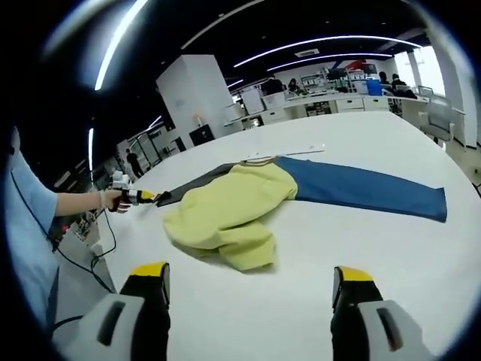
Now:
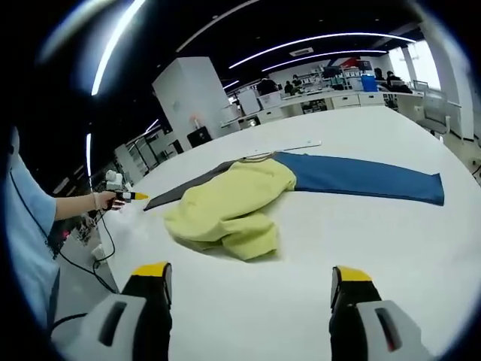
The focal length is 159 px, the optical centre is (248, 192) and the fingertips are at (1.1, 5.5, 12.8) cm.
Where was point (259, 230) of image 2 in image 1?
[256, 241]
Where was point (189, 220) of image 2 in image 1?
[188, 225]
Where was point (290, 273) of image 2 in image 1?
[286, 286]
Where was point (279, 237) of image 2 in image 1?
[277, 249]
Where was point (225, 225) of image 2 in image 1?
[222, 235]
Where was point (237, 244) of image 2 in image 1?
[234, 254]
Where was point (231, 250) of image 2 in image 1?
[227, 260]
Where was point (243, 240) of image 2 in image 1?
[239, 250]
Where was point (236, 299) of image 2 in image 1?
[231, 309]
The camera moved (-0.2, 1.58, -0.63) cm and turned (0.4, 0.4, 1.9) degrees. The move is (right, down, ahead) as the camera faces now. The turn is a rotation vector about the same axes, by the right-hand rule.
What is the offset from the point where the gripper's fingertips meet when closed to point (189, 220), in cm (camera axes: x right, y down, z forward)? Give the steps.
Match in image 1: (188, 225)
Lens distortion: small
Corrected for the turn = (188, 225) rotated by (-0.4, -0.4, -1.9) degrees = (188, 228)
Parallax in y = 228 - 220 = 8 px, too small to triangulate
Depth ≈ 33.5 cm
Right of the camera ≈ -13.3 cm
Down from the camera ≈ 6.4 cm
Offset = (right, down, depth) - fingertips = (-13.3, 6.4, 33.5) - (1.1, 5.5, 12.8) = (-14.4, 0.9, 20.7) cm
Between the fingers? no
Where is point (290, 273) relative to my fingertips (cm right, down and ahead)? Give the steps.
Match in image 1: (286, 286)
Lens distortion: too large to triangulate
Depth ≈ 16.4 cm
Right of the camera ≈ 4.9 cm
Down from the camera ≈ 9.5 cm
Offset = (right, down, depth) - fingertips = (4.9, 9.5, 16.4) - (1.1, 5.5, 12.8) = (3.8, 4.0, 3.6) cm
Between the fingers? no
